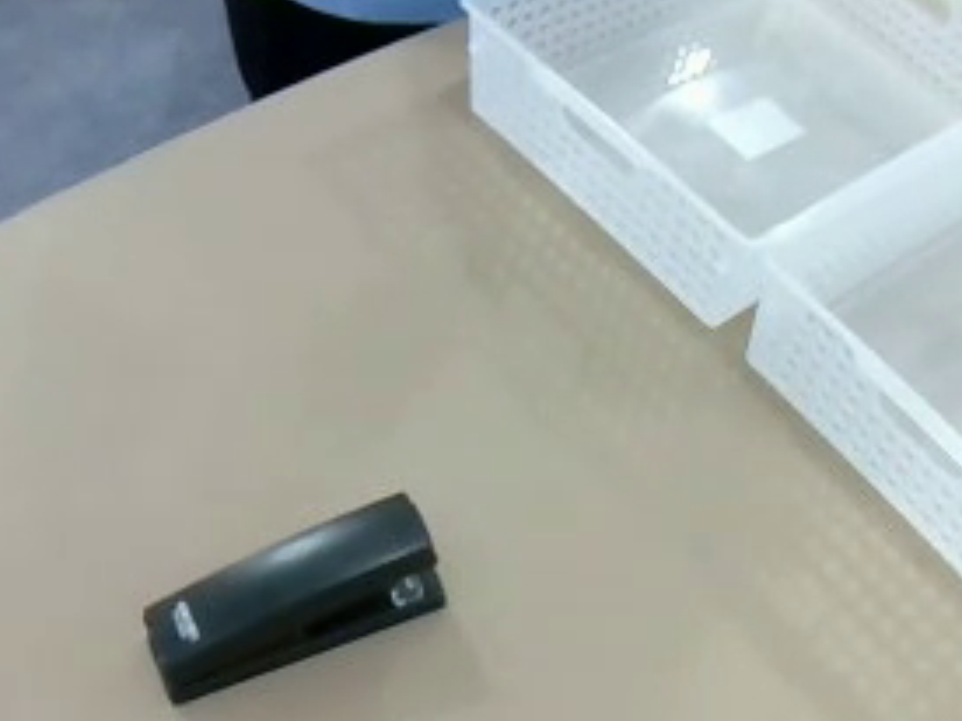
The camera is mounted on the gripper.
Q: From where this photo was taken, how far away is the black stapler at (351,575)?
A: 47.9 centimetres
